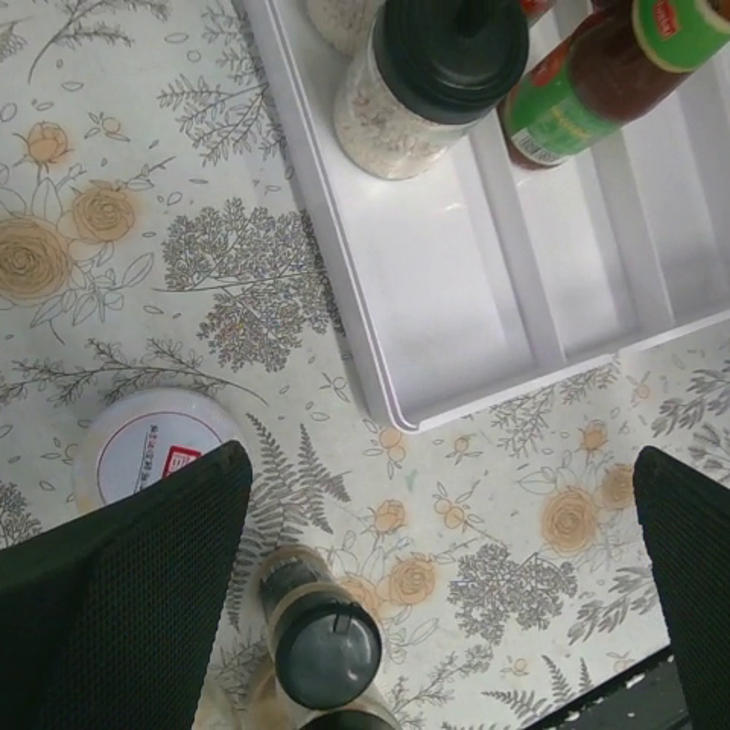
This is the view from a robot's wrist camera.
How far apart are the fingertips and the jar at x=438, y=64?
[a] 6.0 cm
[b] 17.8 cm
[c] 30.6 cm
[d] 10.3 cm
b
